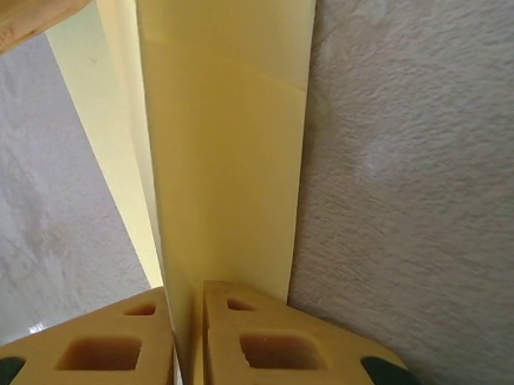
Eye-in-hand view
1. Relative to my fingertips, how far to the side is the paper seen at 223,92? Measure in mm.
4 millimeters to the right
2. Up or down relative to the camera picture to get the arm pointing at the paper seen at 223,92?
up
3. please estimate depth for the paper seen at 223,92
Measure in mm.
70 millimeters
